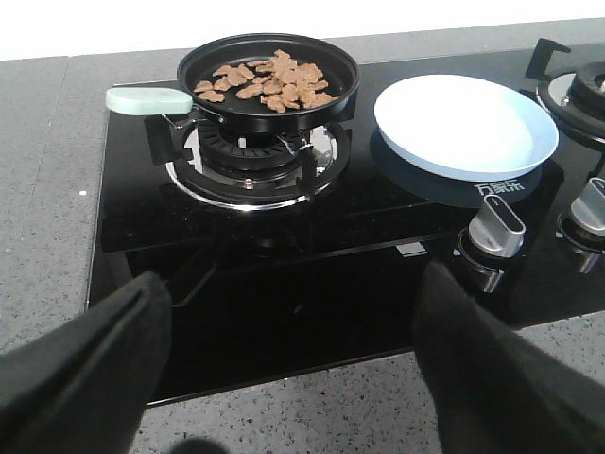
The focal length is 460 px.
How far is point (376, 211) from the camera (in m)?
0.414
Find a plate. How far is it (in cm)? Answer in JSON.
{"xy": [465, 128], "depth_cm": 51.1}
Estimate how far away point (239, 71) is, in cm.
45.8
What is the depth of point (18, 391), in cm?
6.3
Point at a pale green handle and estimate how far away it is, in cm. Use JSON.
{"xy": [123, 99], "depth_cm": 31.5}
